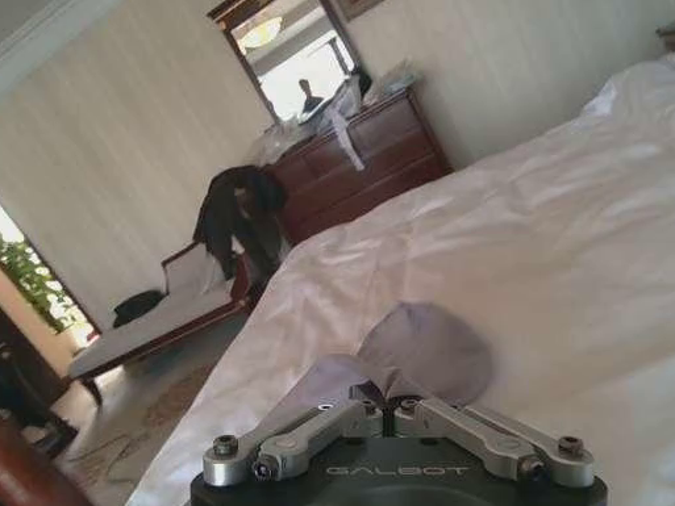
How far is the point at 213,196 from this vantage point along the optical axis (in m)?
3.153

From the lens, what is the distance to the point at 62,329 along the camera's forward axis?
5.719 meters

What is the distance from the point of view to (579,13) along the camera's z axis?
10.341ft

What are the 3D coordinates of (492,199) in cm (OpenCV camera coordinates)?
(36.7, -12.7, 121.2)

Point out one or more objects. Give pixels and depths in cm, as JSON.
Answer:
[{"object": "clothes", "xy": [425, 351], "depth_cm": 64.2}, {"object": "white sheet", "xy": [598, 258], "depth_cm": 71.6}]

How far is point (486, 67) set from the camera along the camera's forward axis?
3347mm

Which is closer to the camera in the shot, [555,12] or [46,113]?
[555,12]

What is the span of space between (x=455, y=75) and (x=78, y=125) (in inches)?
109.26

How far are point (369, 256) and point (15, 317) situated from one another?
4.880 meters

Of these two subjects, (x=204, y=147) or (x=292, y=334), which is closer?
(x=292, y=334)

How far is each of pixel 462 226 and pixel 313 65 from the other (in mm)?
2633

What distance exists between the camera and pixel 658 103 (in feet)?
3.493

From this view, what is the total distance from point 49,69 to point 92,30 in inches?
18.21

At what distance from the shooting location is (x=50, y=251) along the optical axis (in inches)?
172.45

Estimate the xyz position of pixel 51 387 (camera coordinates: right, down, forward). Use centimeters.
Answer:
(-272.2, 128.4, 492.6)

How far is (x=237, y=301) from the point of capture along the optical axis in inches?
131.98

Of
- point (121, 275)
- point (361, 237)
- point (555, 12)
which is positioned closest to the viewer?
point (361, 237)

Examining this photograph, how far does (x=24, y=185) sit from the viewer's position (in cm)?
420.1
